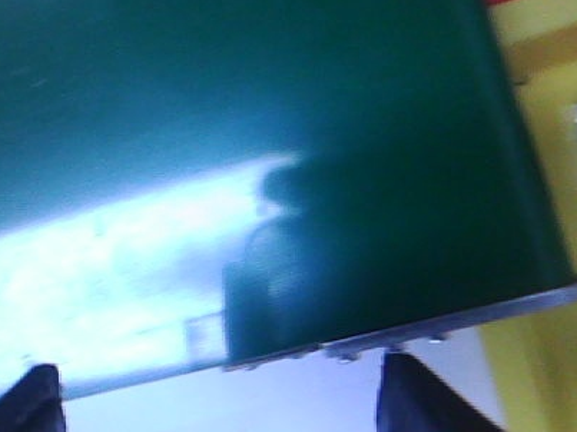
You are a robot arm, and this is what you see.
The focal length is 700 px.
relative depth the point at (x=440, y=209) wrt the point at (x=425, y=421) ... 122 mm
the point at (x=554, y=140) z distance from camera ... 282 mm
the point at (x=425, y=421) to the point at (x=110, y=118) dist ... 156 mm
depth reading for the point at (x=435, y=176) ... 216 mm
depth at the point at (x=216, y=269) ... 219 mm
